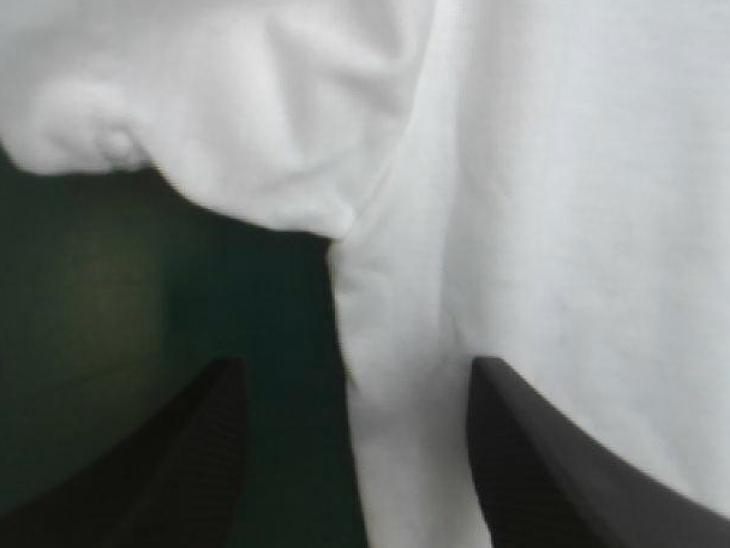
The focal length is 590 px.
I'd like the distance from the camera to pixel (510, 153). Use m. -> approximately 0.122 meters
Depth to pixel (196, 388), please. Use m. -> approximately 0.101 meters
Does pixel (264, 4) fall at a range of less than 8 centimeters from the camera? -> no
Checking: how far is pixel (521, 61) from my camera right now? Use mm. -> approximately 119 millimeters
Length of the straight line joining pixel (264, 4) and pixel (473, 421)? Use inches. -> approximately 3.5 inches
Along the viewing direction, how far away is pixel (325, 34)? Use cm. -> approximately 11.2 centimeters
